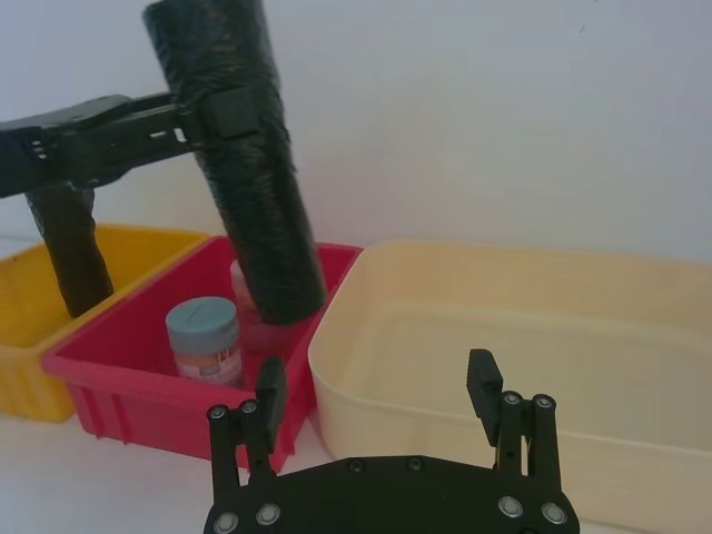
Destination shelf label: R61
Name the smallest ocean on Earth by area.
The Arctic Ocean
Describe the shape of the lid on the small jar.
The jar's lid is round, like a short cylinder.
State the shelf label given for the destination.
The destination shelf label is R61.
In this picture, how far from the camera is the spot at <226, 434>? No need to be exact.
140mm
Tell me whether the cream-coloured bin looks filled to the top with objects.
No, it looks empty.
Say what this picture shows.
A dark arm reaches in from the left by a long, dark, wrinkled cylinder, above yellow, pinkish-red and cream bins on a white surface, with a small jar in the middle bin.
